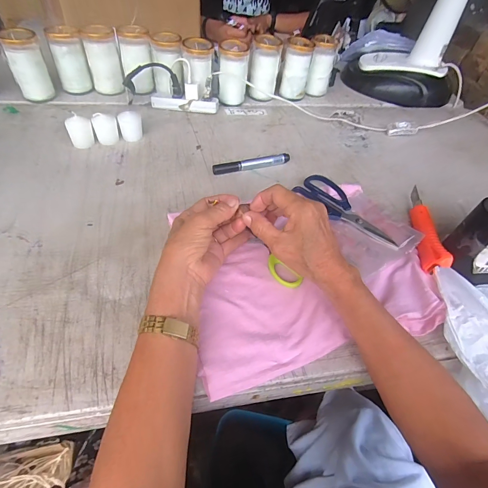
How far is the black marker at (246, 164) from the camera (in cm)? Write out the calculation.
Edges: (212, 170), (289, 158)
True span parallel to the image plane ≈ 13.1 cm
Span in pixels = √((289 − 212)² + (170 − 158)²) = 78 px
Focal length ≈ 310 px
Distance = focal length × true span / span in pixels = 310 × 13.1 / 78 = 52.1 cm
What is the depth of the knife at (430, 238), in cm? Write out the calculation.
Edges: (411, 191), (450, 267)
True span parallel to the image plane ≈ 12.1 cm
Span in pixels = √((450 − 411)² + (267 − 191)²) = 85 px
Distance = focal length × true span / span in pixels = 310 × 12.1 / 85 = 44.1 cm
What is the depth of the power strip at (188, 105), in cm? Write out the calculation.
Edges: (150, 102), (218, 106)
True span parallel to the image plane ≈ 14.2 cm
Span in pixels = √((218 − 150)² + (106 − 102)²) = 68 px
Distance = focal length × true span / span in pixels = 310 × 14.2 / 68 = 64.7 cm
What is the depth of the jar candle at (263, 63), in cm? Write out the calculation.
Edges: (269, 34), (258, 101)
True span parallel to the image plane ≈ 15.0 cm
Span in pixels = √((269 − 258)² + (101 − 34)²) = 68 px
Distance = focal length × true span / span in pixels = 310 × 15.0 / 68 = 68.4 cm
